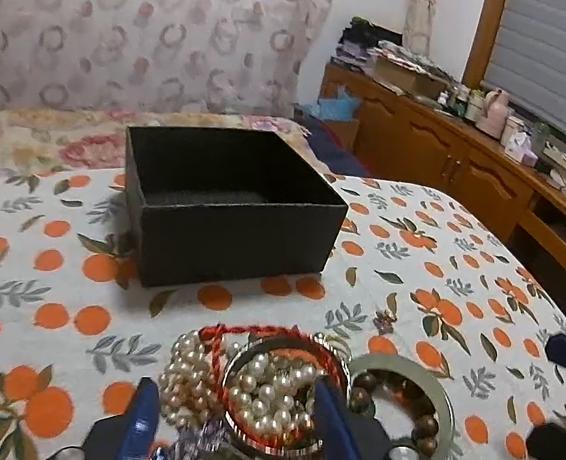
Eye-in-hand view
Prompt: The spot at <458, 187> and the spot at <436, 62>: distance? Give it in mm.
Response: 971 millimetres.

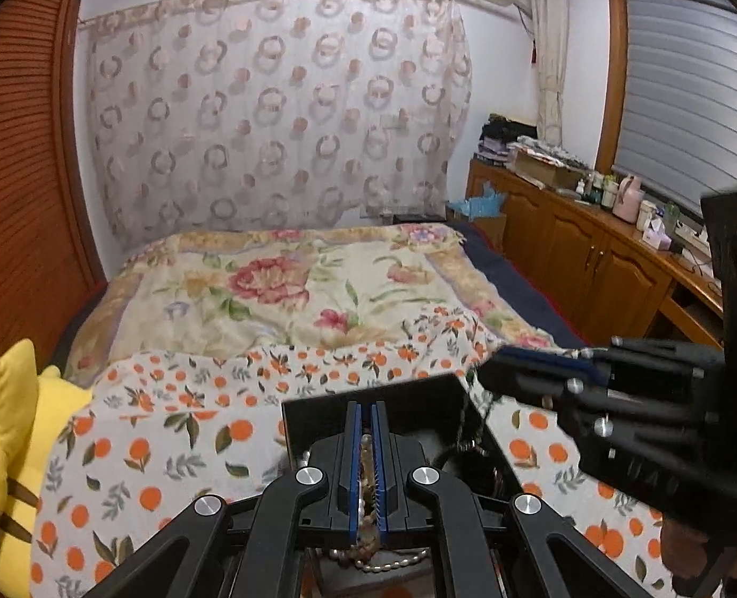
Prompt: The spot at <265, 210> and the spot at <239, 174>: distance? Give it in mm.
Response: 279 millimetres.

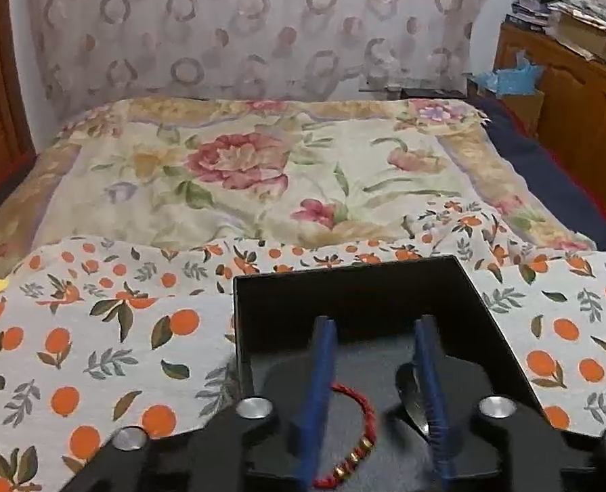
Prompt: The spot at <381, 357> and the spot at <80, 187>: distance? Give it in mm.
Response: 841 millimetres.

